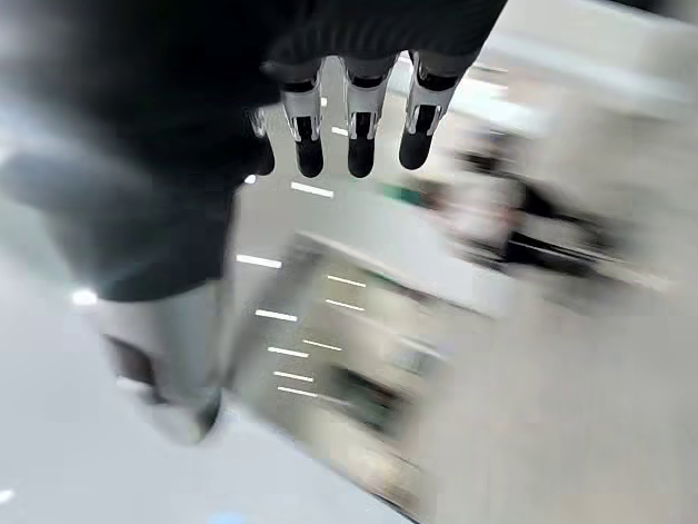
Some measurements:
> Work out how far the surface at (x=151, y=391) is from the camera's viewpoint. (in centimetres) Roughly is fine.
12
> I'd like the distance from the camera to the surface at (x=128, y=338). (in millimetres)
96
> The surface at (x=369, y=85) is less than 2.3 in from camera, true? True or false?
false
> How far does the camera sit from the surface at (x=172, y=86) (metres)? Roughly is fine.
0.05
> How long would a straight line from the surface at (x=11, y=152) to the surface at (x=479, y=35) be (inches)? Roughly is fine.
3
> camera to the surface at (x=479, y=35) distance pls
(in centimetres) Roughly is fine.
7
